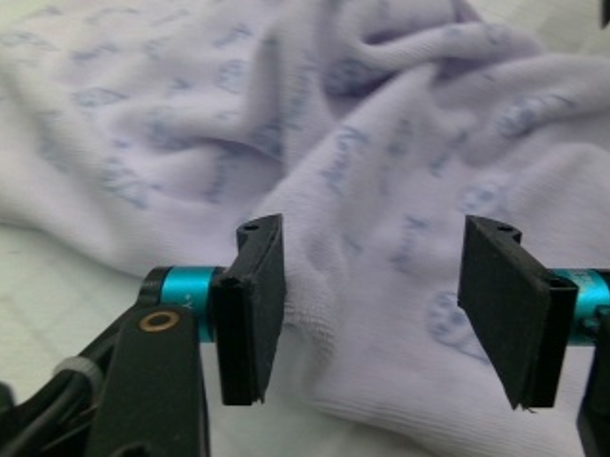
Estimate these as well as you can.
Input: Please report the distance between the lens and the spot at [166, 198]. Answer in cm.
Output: 18.8
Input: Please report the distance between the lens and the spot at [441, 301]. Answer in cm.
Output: 14.6
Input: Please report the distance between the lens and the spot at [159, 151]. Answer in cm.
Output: 20.0
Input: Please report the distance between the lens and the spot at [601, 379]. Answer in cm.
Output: 6.2
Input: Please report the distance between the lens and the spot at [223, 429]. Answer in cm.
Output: 13.5
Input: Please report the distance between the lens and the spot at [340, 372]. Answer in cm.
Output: 12.6
